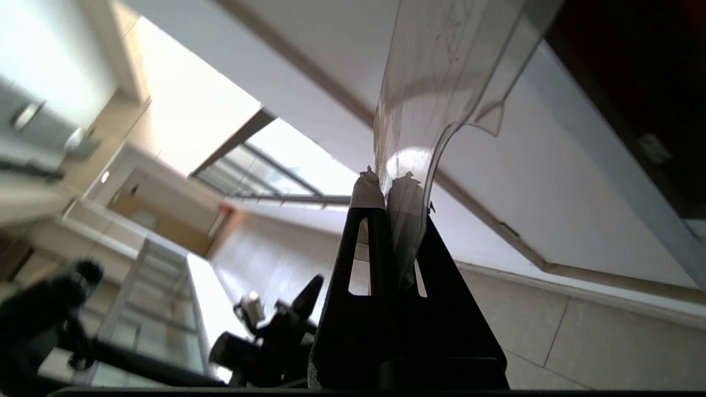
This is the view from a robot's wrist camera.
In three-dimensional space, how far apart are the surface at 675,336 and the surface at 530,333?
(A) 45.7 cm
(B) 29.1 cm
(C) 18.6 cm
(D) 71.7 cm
(A) 45.7 cm
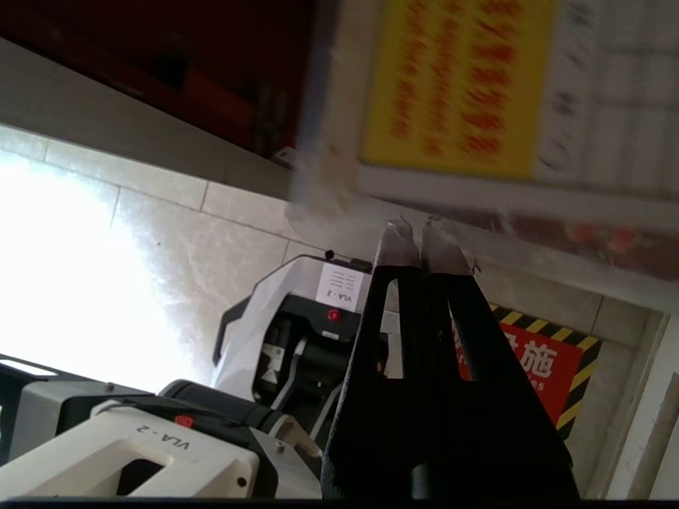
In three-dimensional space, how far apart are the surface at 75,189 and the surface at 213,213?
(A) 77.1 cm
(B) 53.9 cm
(B) 53.9 cm
